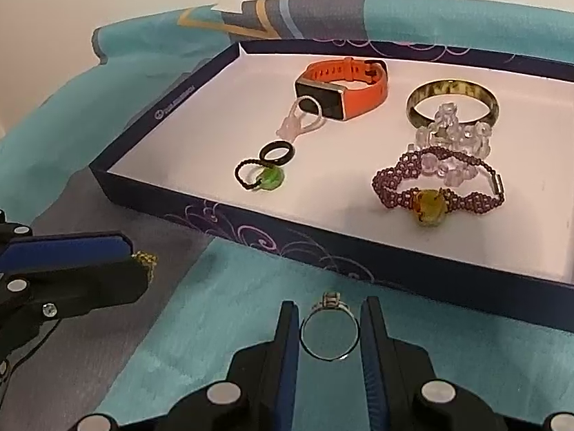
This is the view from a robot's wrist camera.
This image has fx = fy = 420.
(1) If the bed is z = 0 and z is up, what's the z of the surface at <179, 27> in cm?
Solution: Approx. 2.4 cm
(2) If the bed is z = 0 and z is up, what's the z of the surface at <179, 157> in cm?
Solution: Approx. 0.0 cm
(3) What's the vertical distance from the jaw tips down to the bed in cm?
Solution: Approx. 4.3 cm
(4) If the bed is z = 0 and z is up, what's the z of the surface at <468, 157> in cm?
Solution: Approx. 1.5 cm
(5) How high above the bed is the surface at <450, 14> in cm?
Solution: Approx. 3.1 cm
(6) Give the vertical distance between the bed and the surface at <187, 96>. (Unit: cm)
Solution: Approx. 1.8 cm
